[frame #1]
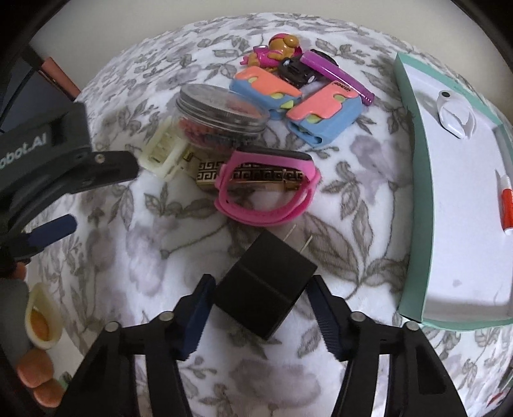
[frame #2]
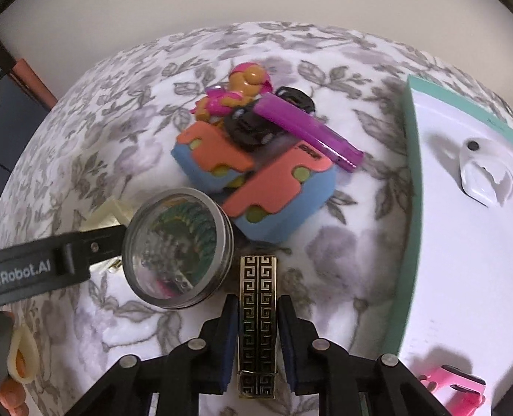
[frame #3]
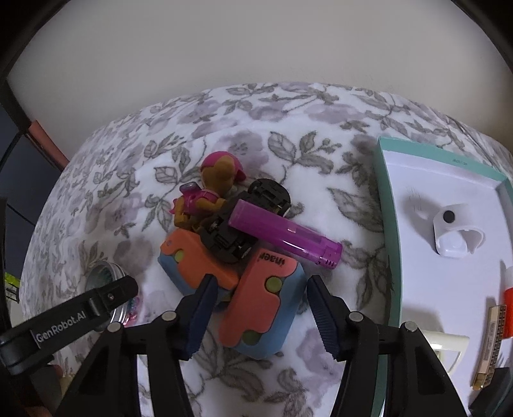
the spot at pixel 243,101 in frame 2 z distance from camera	165mm
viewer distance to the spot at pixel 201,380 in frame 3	112mm
